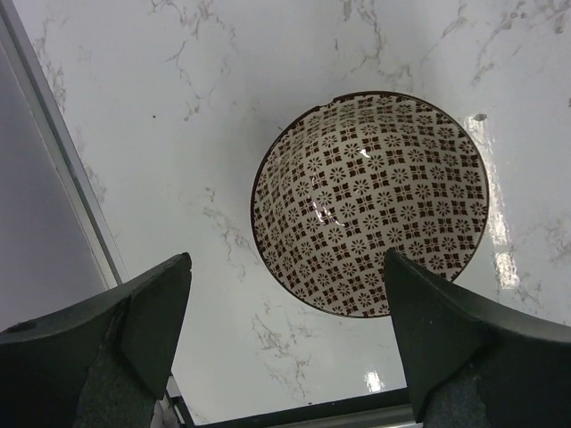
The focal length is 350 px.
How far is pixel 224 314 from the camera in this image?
278 mm

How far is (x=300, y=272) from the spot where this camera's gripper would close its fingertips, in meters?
0.05

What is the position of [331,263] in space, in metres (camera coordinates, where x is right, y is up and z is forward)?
(0.025, -0.029, 0.214)

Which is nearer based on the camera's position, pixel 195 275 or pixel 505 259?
pixel 505 259

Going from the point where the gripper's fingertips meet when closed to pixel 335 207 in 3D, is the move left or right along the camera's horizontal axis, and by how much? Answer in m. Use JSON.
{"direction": "right", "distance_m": 0.030}

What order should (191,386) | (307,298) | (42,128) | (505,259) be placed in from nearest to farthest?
1. (307,298)
2. (505,259)
3. (42,128)
4. (191,386)

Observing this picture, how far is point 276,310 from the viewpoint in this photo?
10.70 inches

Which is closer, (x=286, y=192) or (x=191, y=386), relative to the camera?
(x=286, y=192)

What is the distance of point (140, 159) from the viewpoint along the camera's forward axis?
25.6cm

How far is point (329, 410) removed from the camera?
0.945ft

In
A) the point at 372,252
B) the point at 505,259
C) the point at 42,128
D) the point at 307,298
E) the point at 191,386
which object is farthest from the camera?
the point at 191,386

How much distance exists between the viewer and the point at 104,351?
0.08 m

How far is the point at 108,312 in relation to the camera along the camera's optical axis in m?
0.08

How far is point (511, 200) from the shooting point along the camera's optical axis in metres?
0.23

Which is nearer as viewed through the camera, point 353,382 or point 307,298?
point 307,298

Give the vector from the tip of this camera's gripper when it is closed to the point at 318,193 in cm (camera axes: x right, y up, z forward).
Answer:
(1.9, 3.2, 6.9)

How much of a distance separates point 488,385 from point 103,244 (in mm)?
293

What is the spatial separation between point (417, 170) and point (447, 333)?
0.13 m

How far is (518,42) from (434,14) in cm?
5.4

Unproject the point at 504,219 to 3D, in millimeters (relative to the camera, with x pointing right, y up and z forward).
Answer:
(145, -3, 236)

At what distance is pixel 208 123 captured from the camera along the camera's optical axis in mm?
245

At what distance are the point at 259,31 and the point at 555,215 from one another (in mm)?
231

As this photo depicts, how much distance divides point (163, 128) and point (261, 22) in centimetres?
9.9

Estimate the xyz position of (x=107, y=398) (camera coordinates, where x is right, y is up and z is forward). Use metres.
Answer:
(-0.043, -0.043, 0.081)

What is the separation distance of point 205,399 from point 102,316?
0.26 meters

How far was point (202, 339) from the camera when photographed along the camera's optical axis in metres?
0.28

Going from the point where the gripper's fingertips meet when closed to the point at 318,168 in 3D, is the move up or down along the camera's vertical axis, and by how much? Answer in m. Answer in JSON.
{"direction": "up", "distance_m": 0.047}
